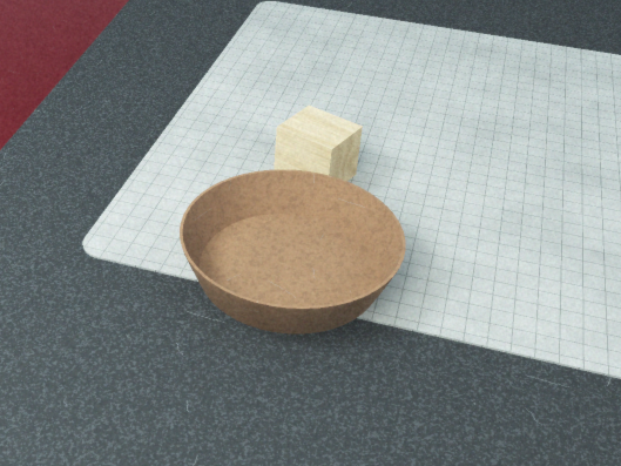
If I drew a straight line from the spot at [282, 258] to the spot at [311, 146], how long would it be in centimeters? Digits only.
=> 9.3
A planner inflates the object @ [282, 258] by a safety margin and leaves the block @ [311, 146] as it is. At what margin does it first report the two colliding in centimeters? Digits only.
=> 1.7
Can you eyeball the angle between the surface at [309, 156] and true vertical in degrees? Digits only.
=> 0
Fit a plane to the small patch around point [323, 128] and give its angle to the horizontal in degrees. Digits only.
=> 0
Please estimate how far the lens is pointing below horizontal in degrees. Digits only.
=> 37
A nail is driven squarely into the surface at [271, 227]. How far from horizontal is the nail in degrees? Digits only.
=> 90
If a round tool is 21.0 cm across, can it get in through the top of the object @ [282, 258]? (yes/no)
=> no
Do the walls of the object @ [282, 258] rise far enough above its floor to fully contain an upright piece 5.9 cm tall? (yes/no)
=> no
